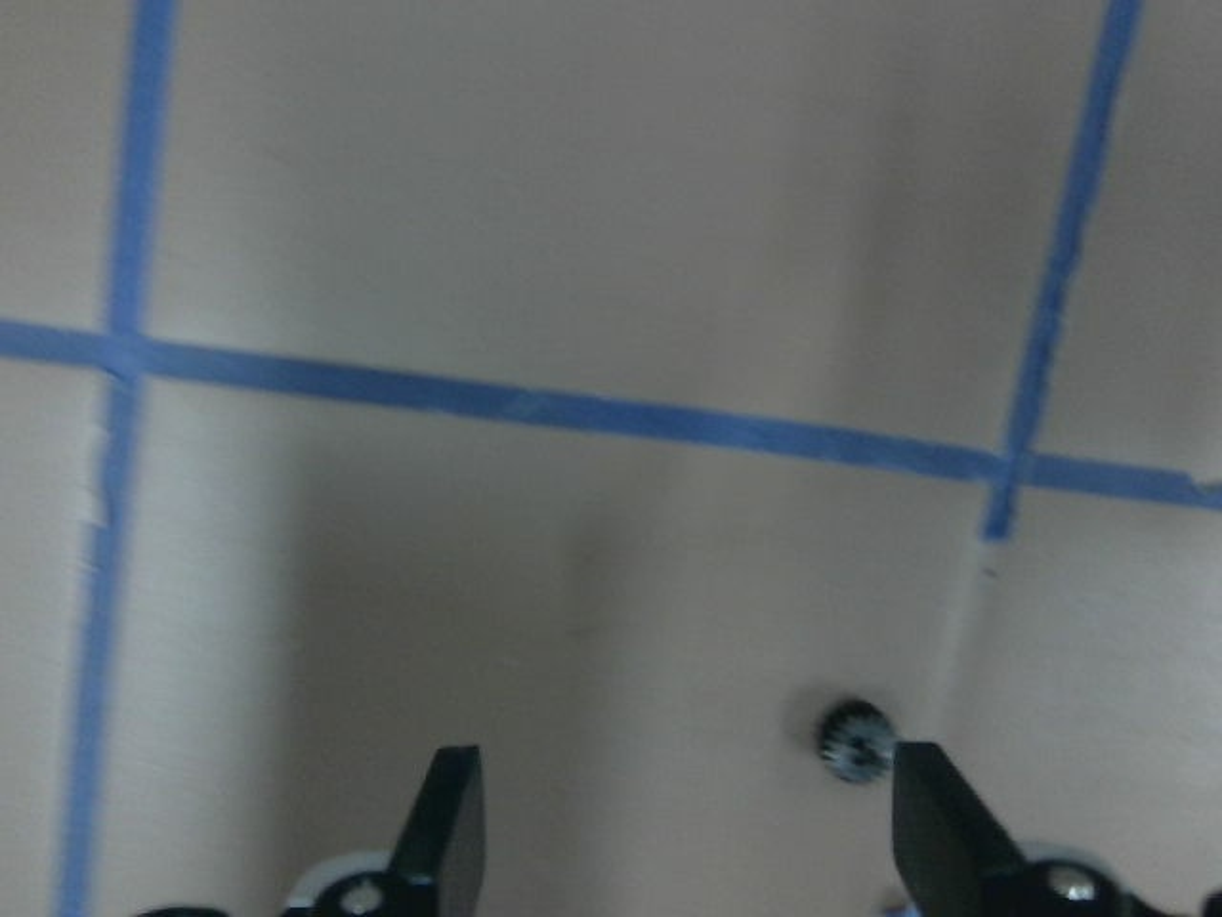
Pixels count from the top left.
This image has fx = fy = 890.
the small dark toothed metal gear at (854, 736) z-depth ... 26.0cm
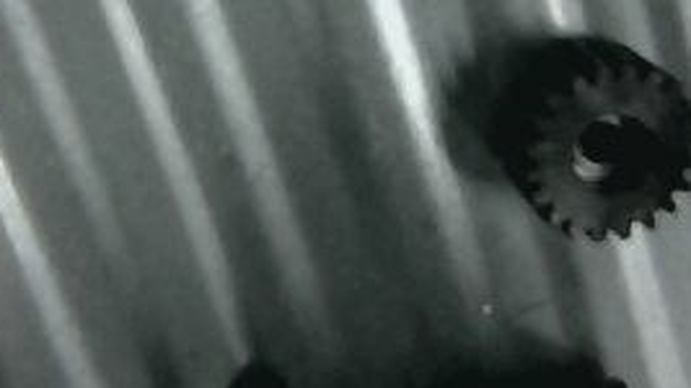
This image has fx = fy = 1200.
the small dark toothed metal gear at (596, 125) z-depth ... 13.7cm
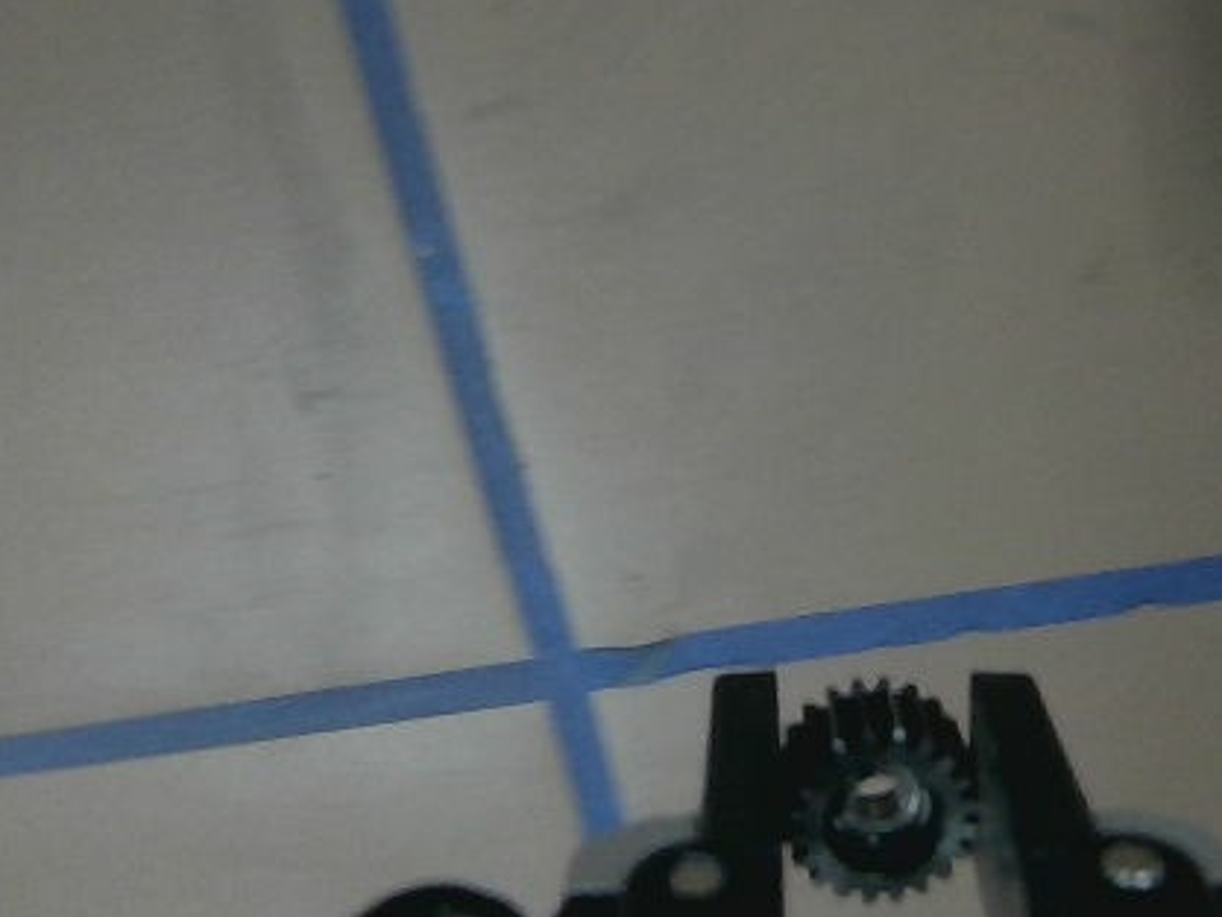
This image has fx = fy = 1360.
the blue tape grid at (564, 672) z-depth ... 29.1cm
